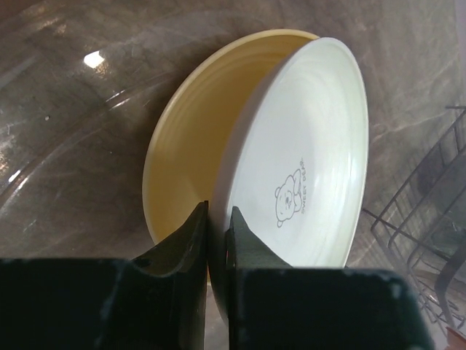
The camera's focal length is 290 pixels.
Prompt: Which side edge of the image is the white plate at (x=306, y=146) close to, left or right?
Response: right

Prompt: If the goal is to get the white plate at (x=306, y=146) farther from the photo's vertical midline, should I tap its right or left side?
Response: left

